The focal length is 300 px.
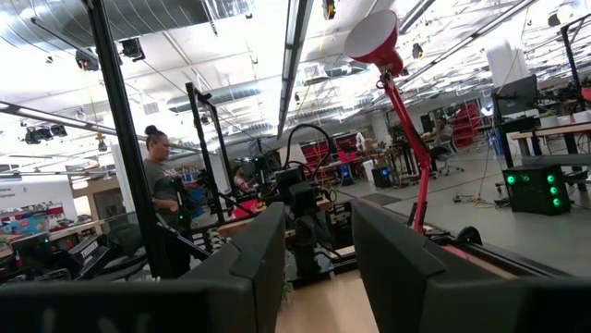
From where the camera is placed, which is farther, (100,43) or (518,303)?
(100,43)

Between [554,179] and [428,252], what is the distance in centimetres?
403.8

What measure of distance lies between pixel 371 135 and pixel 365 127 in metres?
0.19

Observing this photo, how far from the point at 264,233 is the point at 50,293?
0.159 feet

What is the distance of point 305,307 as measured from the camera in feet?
2.09

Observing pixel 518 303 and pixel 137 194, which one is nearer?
pixel 518 303

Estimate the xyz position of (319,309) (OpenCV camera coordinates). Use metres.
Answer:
(0.048, 0.292, 0.615)

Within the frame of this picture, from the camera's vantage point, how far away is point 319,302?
64.7 centimetres

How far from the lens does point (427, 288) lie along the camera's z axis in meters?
0.06

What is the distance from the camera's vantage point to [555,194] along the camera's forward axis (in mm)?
3089

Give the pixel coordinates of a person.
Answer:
(167, 203)

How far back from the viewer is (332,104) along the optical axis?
17.630 ft

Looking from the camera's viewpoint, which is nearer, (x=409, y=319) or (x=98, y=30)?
(x=409, y=319)

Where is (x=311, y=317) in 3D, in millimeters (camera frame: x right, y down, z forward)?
(32, 296, 589)

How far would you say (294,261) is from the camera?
0.85 m

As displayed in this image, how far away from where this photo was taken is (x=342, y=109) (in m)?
5.41

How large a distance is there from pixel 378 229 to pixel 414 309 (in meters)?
0.02

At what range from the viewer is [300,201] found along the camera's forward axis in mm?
633
